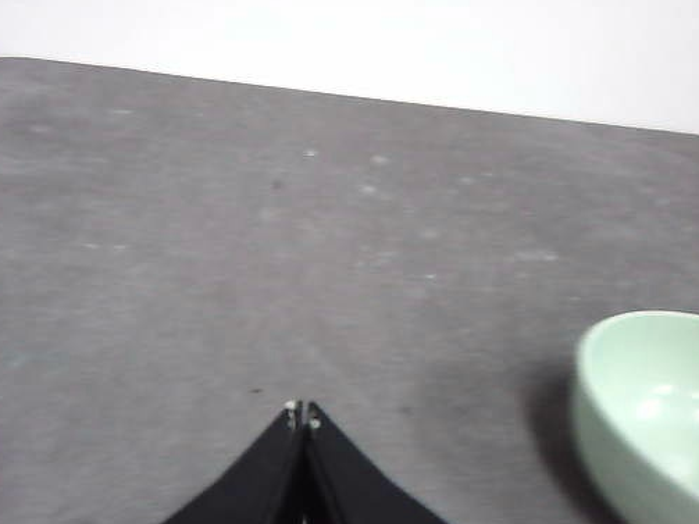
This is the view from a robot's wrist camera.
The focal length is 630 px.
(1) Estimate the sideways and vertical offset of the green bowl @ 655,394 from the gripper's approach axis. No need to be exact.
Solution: Right by 0.17m; down by 0.08m
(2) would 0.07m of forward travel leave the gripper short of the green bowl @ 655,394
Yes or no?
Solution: Yes
